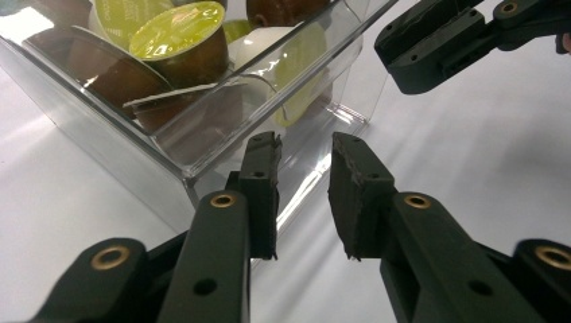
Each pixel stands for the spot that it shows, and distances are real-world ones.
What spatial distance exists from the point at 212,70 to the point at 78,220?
0.127 meters

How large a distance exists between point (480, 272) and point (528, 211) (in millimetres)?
197

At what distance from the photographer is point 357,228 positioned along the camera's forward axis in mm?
69

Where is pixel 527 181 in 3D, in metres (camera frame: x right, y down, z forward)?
(0.170, 0.014, 0.204)

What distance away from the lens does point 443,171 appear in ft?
0.679

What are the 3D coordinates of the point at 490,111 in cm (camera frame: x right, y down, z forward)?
(17.2, -4.3, 24.3)

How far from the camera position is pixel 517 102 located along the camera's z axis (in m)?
0.249

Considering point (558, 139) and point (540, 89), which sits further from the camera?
point (540, 89)

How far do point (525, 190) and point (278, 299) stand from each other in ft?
0.599

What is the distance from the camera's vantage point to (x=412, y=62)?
132mm

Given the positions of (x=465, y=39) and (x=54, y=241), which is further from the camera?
(x=54, y=241)

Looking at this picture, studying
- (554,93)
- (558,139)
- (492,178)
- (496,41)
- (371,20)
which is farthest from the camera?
(554,93)

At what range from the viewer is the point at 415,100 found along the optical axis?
248mm

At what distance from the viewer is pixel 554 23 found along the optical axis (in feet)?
0.363

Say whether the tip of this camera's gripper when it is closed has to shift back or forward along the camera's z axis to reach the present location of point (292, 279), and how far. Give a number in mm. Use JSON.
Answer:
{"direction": "forward", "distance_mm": 52}

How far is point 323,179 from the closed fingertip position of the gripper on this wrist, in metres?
0.091

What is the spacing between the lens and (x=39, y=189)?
0.192m

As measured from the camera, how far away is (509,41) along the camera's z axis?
0.120 m

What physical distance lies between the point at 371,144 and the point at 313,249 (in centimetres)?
9.3

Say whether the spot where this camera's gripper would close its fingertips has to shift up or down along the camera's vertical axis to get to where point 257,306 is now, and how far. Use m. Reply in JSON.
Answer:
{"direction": "down", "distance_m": 0.075}

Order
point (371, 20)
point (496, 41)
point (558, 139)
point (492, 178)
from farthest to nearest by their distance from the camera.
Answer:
point (558, 139) → point (492, 178) → point (371, 20) → point (496, 41)

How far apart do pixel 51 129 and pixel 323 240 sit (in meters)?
0.218

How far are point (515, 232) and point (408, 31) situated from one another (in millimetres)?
142

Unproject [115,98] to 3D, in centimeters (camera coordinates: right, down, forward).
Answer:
(-7.6, -2.8, 12.9)

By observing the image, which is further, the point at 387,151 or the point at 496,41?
the point at 387,151

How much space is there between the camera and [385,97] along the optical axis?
249 millimetres

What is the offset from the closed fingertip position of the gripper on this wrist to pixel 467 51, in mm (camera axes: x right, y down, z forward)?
(70, -50, 16)
